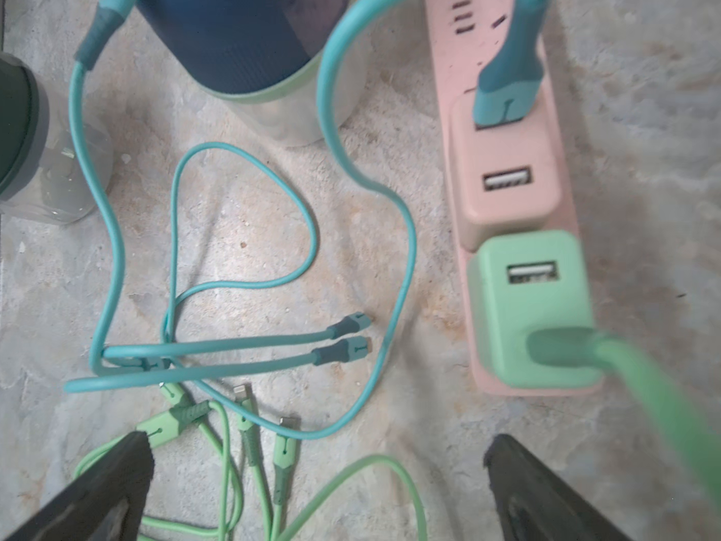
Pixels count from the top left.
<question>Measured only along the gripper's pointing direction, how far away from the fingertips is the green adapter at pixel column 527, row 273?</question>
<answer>Around 25 mm.</answer>
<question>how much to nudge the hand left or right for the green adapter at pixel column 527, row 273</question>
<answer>61 mm to the right.</answer>
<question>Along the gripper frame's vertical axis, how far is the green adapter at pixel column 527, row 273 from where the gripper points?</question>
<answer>38 mm up.</answer>
